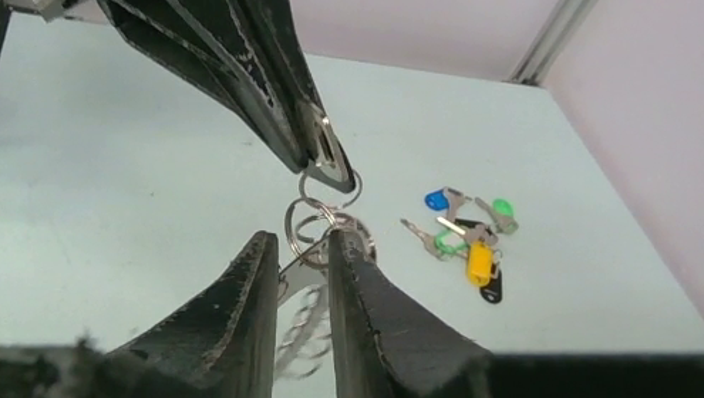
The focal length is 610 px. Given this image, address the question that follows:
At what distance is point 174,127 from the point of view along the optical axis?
585 mm

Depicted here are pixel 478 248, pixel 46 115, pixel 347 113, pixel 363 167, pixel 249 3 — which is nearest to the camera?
pixel 249 3

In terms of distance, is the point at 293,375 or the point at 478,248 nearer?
the point at 293,375

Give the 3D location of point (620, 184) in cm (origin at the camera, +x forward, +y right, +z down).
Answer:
(78.2, 33.0, -1.9)

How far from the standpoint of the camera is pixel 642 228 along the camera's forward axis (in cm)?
74.0

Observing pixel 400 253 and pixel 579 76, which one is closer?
pixel 400 253

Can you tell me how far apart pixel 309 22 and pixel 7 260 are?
1.642ft

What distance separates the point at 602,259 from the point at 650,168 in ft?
0.481

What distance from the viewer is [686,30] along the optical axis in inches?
27.86

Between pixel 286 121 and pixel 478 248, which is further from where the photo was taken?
pixel 478 248

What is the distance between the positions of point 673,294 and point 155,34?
2.123 ft

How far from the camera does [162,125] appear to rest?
0.582 meters

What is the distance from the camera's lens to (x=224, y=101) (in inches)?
7.67

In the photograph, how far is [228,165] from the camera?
1.894ft

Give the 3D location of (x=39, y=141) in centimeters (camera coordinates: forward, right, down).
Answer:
(51.7, -27.6, -5.1)

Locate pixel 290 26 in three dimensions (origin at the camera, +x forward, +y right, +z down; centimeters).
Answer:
(16.8, -1.7, -4.8)

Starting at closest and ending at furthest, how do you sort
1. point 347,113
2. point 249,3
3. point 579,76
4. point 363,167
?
1. point 249,3
2. point 363,167
3. point 347,113
4. point 579,76

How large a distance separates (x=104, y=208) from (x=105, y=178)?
34 millimetres

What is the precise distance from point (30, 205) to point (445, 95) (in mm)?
515

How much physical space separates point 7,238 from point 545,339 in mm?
462

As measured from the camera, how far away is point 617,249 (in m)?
0.696

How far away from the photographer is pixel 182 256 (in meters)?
0.490

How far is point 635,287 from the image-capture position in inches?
26.11
